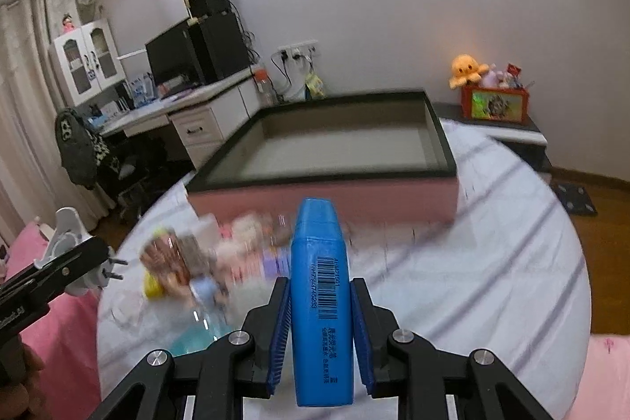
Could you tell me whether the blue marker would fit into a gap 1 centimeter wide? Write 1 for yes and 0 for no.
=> 0
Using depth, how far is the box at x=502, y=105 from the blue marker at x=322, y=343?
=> 130.2 centimeters.
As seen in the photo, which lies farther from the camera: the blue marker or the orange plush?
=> The orange plush.
